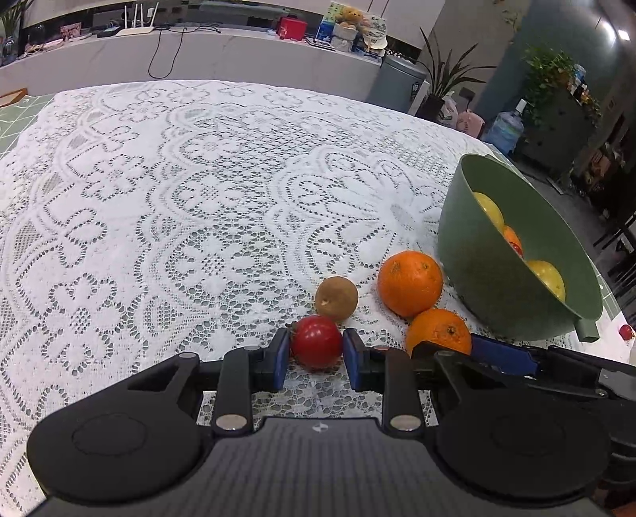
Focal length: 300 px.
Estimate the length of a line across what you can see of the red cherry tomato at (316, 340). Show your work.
True size ≈ 2.9 cm
Endpoints: (316, 314), (316, 370)
Size in the image = 370 − 314 = 56 px
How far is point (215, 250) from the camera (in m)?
0.193
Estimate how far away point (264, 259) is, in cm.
20.1
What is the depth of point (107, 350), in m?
0.129
